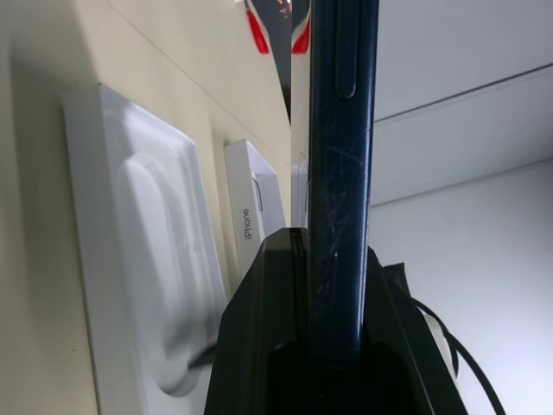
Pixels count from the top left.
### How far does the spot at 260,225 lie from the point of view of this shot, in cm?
The spot at 260,225 sits about 35 centimeters away.

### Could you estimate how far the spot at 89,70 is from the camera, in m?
About 0.19 meters from the camera.

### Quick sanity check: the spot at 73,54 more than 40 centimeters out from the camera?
No

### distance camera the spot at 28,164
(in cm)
It's roughly 14 centimeters from the lens.

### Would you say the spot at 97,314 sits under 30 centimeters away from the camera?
Yes

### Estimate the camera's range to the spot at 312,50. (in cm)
6 centimeters or so.

